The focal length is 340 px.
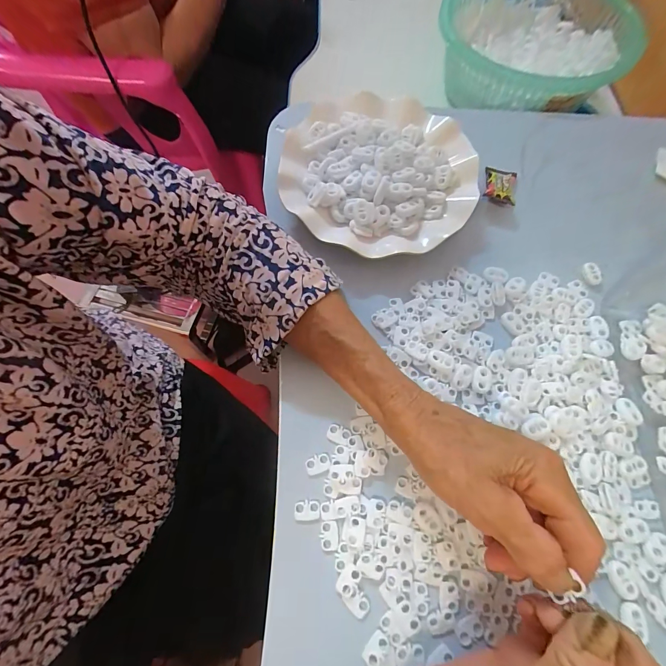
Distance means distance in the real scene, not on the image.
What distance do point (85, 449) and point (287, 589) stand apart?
0.175 meters

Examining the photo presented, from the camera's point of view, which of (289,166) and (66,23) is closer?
(289,166)

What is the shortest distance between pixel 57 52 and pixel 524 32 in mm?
733

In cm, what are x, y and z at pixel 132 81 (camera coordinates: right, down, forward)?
(-32.8, -41.1, 55.5)

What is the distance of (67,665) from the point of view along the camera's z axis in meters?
0.317

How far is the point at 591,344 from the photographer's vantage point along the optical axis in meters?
0.288

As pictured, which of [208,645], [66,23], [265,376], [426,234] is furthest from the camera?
[265,376]

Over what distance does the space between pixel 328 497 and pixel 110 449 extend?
181 millimetres

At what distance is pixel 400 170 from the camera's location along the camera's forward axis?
0.315 m

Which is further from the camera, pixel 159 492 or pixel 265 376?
pixel 265 376

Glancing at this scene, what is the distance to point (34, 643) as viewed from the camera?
238 mm

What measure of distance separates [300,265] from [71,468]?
0.716ft

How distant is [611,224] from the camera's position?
13.25 inches

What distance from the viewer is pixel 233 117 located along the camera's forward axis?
3.761 ft

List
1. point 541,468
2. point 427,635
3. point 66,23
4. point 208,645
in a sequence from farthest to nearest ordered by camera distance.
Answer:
1. point 66,23
2. point 208,645
3. point 427,635
4. point 541,468

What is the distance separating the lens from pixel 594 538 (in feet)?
0.557

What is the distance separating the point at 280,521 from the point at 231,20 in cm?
101.7

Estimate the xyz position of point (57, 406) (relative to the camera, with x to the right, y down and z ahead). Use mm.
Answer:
(-177, 47, 218)

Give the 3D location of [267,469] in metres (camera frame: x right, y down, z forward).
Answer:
(-0.077, 0.161, 0.400)

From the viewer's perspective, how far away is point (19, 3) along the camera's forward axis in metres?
0.515

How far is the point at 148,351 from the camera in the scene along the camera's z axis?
38.0 centimetres

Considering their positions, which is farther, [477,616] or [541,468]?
[477,616]

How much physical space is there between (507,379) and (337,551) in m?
0.184
